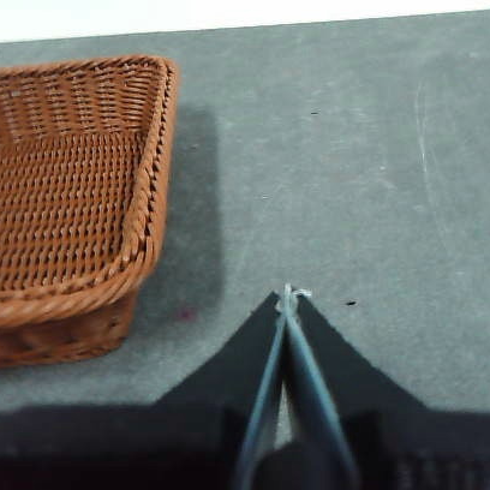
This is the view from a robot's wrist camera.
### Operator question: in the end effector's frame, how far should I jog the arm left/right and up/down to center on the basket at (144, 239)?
Shift 0.066 metres left and 0.032 metres down.

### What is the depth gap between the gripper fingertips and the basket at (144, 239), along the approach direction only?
Approximately 0.105 metres.

